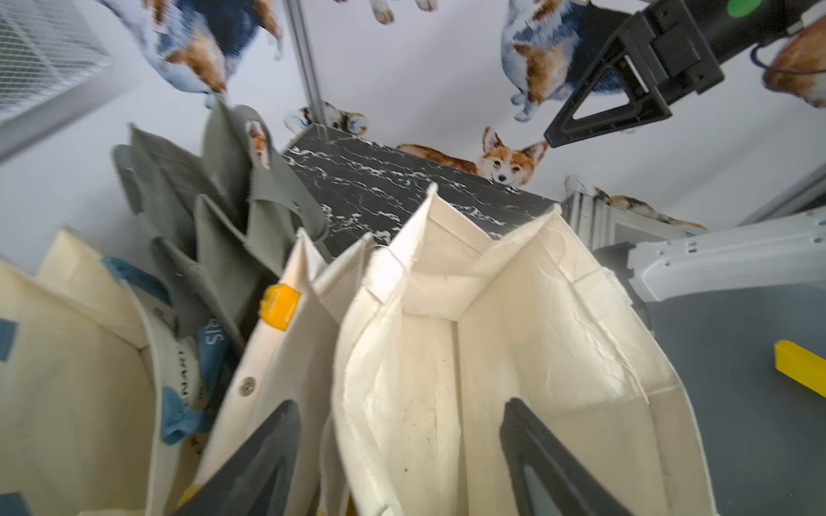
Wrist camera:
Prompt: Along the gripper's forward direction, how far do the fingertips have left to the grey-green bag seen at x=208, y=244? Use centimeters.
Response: Around 17.0 centimetres

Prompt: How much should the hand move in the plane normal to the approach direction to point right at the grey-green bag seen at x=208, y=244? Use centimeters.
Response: 17.4 centimetres to the left / 2.2 centimetres down

